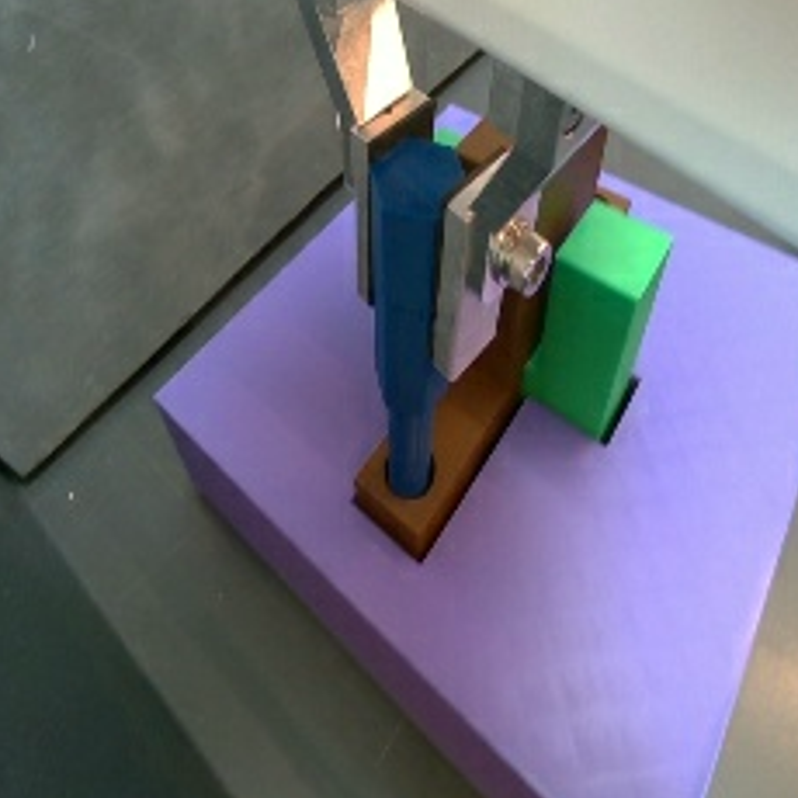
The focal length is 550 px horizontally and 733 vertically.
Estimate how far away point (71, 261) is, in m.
0.300
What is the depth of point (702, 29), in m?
0.063
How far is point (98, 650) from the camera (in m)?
0.224
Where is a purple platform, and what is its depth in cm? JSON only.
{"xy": [577, 640], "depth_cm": 17.7}
